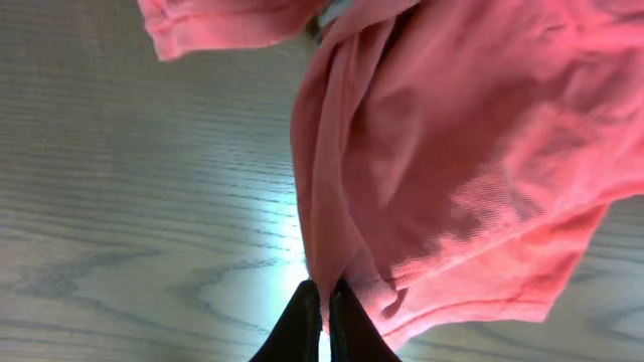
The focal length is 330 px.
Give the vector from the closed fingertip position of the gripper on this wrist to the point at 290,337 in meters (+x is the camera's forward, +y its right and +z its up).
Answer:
(-0.034, -0.005, 0.004)

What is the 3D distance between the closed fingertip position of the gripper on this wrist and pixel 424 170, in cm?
9.9

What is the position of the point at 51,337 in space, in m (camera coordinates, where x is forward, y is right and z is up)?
(0.242, -0.204, -0.116)

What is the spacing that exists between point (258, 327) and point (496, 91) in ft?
0.728

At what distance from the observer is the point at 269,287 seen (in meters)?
0.229

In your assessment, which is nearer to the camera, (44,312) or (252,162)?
(252,162)

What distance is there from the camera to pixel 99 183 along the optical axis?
199 millimetres

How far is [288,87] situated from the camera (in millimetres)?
179

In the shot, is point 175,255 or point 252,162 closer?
point 252,162

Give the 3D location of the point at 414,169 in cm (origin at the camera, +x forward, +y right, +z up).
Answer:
(17.0, 4.6, 0.6)

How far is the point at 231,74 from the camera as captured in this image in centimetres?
17.7

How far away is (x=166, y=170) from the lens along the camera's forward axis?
196 mm

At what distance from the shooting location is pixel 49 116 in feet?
0.601

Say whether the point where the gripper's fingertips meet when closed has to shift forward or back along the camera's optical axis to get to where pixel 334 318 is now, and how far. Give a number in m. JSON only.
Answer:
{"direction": "back", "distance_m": 0.023}

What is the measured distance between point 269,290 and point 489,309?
0.150 metres

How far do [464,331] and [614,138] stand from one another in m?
0.161

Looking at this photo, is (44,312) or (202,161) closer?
(202,161)

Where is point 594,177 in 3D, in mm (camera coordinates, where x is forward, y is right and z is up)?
(184, 154, 2)

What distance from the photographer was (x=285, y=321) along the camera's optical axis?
0.068m

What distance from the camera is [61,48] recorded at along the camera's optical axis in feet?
0.560

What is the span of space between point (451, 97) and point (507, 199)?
0.205 feet

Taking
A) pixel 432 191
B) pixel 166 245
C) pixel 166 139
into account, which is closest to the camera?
pixel 432 191

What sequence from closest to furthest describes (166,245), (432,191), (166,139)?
(432,191), (166,139), (166,245)

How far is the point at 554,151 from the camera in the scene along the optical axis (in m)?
0.176

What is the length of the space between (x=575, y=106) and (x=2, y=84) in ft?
1.021

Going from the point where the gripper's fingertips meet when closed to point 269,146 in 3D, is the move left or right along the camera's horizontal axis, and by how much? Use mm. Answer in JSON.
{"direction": "left", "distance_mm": 31}

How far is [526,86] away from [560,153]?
42 millimetres
